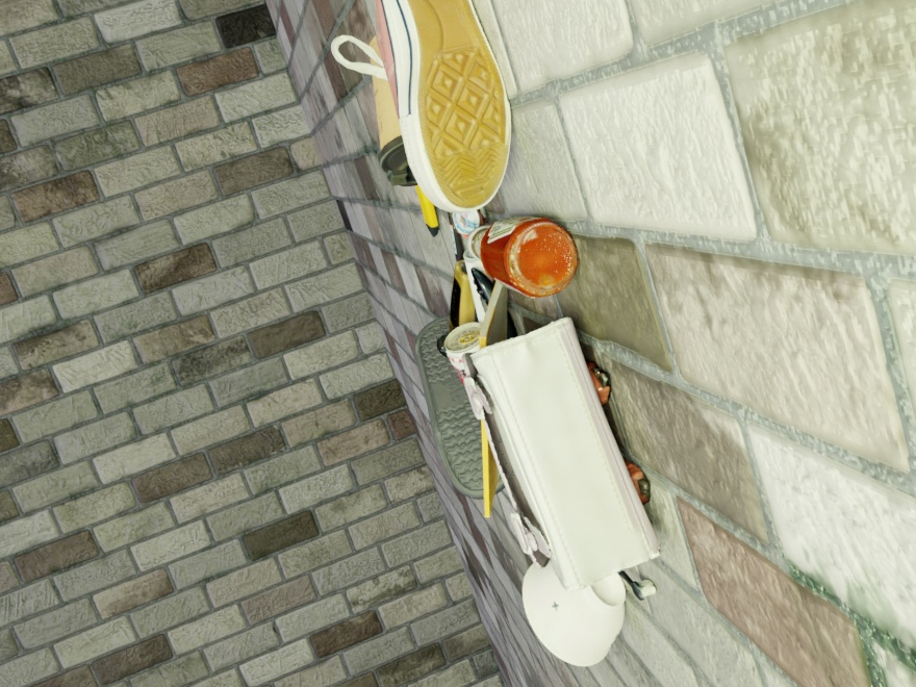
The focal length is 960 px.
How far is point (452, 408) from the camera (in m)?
1.213
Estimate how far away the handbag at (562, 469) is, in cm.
78.0
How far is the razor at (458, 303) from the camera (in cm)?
115.0
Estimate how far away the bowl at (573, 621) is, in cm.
97.2
